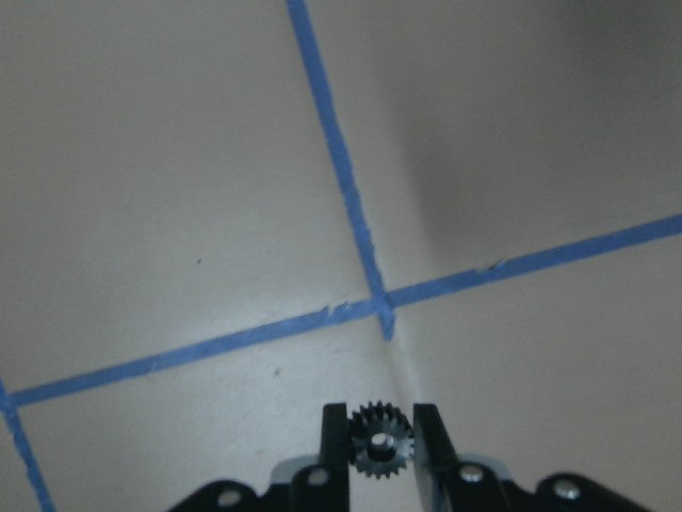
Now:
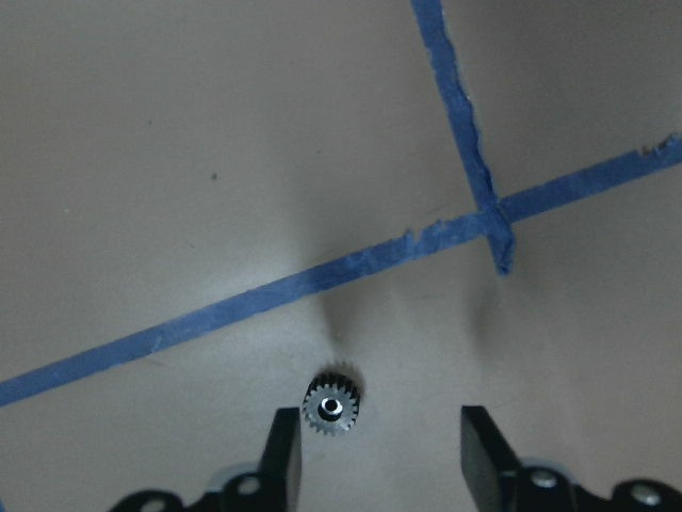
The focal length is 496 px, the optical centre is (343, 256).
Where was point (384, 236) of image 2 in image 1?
[310, 309]
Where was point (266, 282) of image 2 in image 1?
[230, 332]
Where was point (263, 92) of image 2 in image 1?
[235, 209]
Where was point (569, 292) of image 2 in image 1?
[430, 355]
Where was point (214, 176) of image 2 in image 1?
[199, 261]
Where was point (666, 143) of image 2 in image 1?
[494, 266]
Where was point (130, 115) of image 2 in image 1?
[145, 216]
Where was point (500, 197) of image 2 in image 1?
[387, 290]
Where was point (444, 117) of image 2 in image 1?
[353, 236]
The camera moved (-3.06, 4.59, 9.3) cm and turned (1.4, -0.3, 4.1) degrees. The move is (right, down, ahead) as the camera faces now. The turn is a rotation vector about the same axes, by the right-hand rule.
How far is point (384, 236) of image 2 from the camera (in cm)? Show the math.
Same point in image 1: (310, 309)
Lens distortion: small
With the camera's turn undone = (310, 309) rotated by (-1.4, 0.3, -4.1) degrees = (317, 323)
Shift in y = 323 - 236 = 87 px
Pixels from centre = 323 - 256 = 67 px
Depth = (focal length × move down - pixels from centre × move ahead) / shift = (496 × 4.59 - 67 × 9.3) / 87 = (2276.64 - 623.1) / 87 = 1653.54 / 87 = 19.0 cm
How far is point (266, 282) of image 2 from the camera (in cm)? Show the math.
Same point in image 1: (230, 332)
Lens distortion: small
With the camera's turn undone = (230, 332) rotated by (-1.4, 0.3, -4.1) degrees = (238, 352)
Shift in y = 352 - 282 = 70 px
Pixels from centre = 352 - 256 = 96 px
Depth = (focal length × move down - pixels from centre × move ahead) / shift = (496 × 4.59 - 96 × 9.3) / 70 = (2276.64 - 892.8) / 70 = 1383.84 / 70 = 19.8 cm
